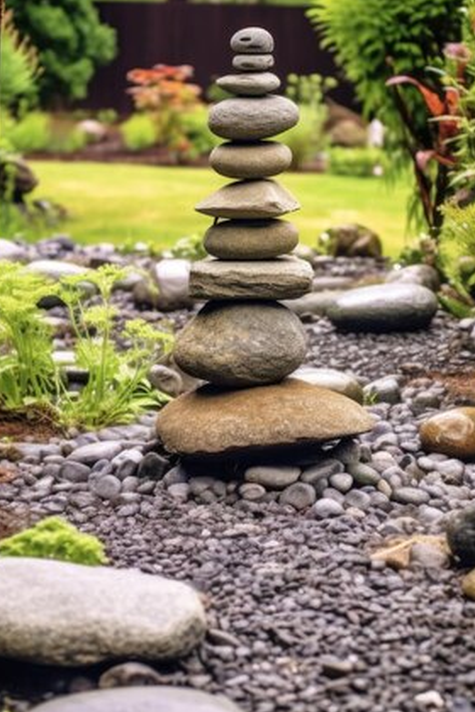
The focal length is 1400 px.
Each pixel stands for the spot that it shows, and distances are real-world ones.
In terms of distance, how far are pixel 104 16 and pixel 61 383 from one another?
1582 cm

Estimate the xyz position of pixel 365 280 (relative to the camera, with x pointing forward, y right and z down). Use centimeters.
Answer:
(874, 80, -47)

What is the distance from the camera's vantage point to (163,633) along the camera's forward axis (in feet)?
12.1

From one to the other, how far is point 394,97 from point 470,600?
530 cm

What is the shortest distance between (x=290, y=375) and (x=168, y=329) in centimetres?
175

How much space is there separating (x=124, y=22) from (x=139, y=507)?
17.1 metres

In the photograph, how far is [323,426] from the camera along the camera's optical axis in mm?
5071

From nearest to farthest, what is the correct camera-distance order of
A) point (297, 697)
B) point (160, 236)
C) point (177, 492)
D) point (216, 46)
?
point (297, 697), point (177, 492), point (160, 236), point (216, 46)

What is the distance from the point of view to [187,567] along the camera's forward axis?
14.6 ft

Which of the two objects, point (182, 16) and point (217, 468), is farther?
point (182, 16)

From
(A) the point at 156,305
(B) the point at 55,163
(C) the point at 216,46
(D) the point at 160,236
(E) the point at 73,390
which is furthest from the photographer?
(C) the point at 216,46

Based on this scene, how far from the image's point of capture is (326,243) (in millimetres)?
9791

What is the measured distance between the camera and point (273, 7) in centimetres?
2037

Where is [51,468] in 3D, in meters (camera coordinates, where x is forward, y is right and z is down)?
(5.35, -0.70, 0.43)

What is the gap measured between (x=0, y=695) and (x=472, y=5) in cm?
439

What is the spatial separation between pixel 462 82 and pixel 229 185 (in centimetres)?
273

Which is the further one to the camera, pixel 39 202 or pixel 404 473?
pixel 39 202

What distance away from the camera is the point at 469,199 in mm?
7298

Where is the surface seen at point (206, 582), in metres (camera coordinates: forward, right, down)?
(4.34, -0.10, 0.69)

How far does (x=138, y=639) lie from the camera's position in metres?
3.66

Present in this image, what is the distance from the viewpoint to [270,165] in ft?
17.8

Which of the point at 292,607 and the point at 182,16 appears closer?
the point at 292,607

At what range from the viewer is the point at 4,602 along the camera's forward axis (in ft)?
12.2
